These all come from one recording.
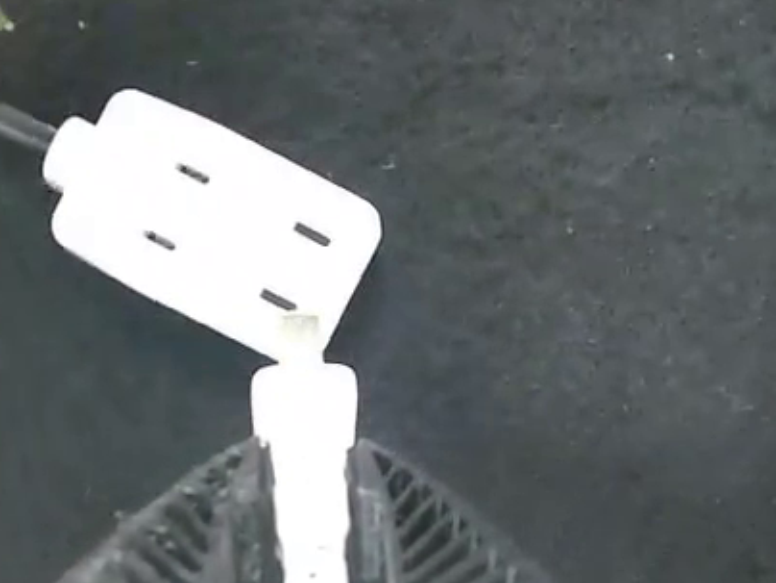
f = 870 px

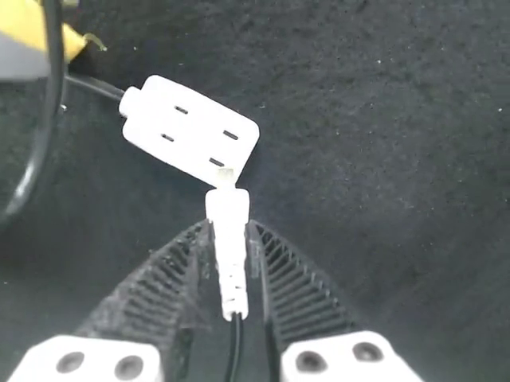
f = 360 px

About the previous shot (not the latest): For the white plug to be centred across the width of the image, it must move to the right.
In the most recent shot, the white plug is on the left.
